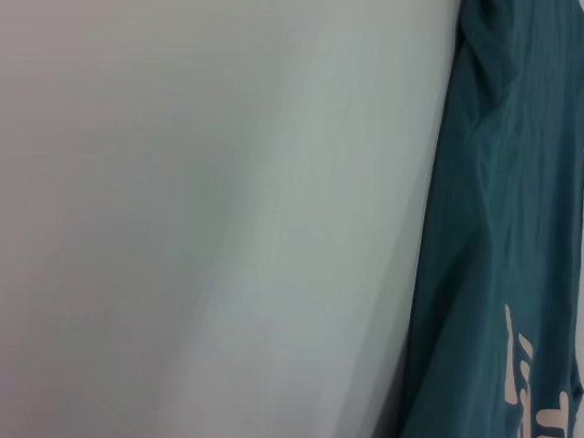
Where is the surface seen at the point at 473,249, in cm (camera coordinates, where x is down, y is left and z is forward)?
(1.2, -6.9, 25.2)

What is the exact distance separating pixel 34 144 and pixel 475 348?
0.575ft

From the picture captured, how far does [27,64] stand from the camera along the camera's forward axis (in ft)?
0.316

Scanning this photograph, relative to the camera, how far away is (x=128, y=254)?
113 millimetres

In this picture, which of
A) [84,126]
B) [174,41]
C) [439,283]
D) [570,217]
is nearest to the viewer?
[84,126]

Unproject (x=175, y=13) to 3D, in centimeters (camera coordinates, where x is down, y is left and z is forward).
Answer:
(-3.9, 2.2, 12.7)

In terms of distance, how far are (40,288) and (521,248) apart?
384 millimetres

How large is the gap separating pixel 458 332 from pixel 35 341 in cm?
16.6

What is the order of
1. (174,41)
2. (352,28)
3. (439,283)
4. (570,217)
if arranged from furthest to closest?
(570,217) → (439,283) → (352,28) → (174,41)

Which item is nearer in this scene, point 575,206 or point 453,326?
point 453,326

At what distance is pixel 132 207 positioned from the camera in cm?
11.5

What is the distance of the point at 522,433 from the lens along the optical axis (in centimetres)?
43.7

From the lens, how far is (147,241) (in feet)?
0.386

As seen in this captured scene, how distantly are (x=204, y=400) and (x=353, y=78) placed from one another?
11.3cm

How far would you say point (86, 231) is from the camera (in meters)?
0.105

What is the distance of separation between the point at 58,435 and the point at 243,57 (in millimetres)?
87

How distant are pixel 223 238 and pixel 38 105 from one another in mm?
52

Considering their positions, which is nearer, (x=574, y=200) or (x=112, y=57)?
(x=112, y=57)

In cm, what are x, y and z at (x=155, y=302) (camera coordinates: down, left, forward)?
(1.5, 2.5, 11.9)

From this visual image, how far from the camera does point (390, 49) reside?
231 millimetres

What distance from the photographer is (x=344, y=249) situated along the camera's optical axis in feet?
0.634

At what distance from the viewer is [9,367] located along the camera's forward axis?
0.092m

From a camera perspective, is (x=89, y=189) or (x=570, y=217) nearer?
(x=89, y=189)
